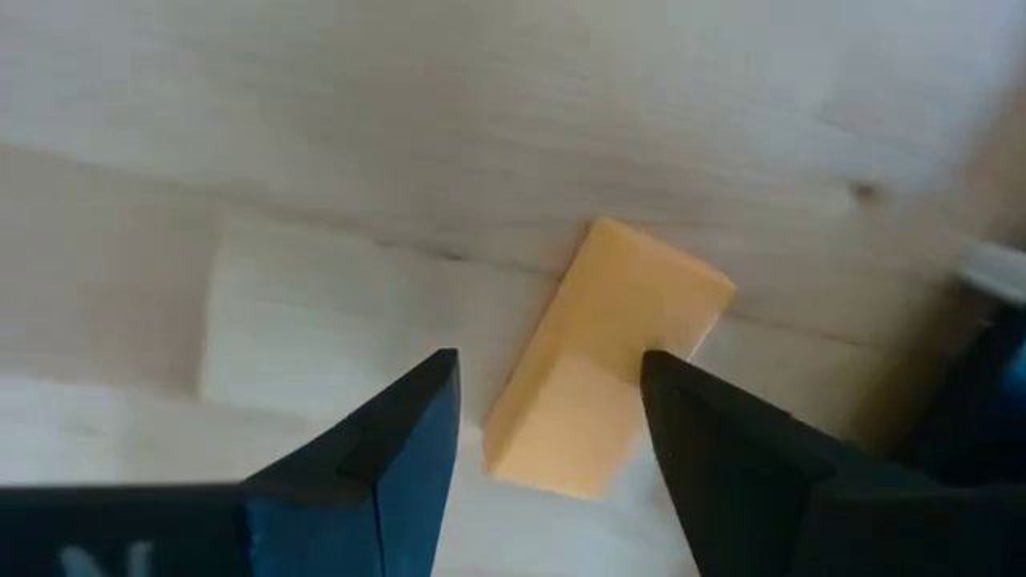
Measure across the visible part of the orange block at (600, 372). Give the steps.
True size ≈ 6.3 cm
Edge pixels: (539, 488), (669, 245)
Size in the image = √((669 - 539)² + (488 - 245)²) = 276 px
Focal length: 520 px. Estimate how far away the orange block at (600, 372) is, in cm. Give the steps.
Distance = focal length × true size / size in the image = 520 × 6.3 / 276 = 11.9 cm
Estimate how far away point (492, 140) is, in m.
0.10
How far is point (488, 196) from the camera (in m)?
0.11
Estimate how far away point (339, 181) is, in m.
0.10
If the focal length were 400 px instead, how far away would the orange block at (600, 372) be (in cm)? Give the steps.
Distance = focal length × true size / size in the image = 400 × 6.3 / 276 = 9.1 cm
